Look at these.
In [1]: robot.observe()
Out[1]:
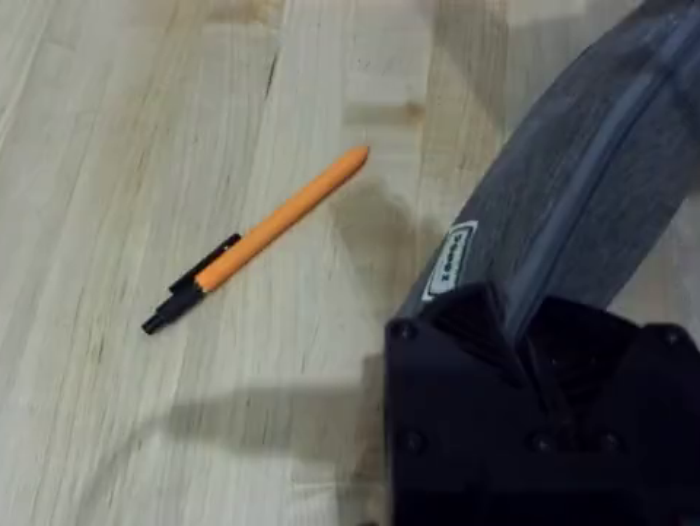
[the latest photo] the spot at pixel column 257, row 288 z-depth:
27.2 cm
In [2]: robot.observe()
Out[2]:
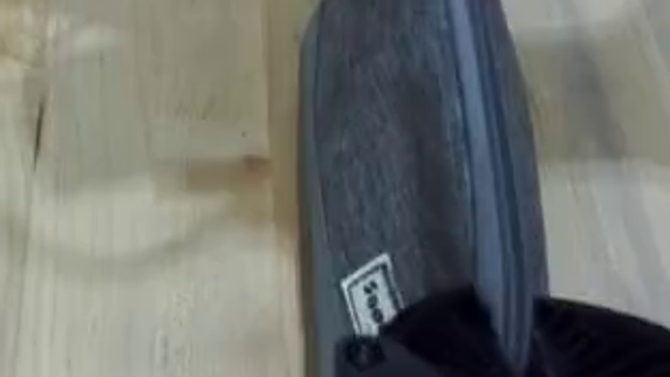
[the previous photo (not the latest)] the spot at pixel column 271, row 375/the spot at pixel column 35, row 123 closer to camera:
the spot at pixel column 271, row 375
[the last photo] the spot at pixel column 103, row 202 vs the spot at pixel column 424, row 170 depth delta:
8.5 cm
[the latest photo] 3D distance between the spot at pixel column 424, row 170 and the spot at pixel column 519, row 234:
3.3 cm
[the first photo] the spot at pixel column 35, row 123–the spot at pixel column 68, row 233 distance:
7.2 cm
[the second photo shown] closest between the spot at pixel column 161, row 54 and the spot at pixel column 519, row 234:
the spot at pixel column 519, row 234
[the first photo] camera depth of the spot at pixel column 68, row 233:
28.4 cm
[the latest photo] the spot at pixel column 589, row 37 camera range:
38.2 cm
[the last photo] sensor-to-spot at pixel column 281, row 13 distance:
35.8 cm
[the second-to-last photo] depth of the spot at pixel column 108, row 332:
26.7 cm
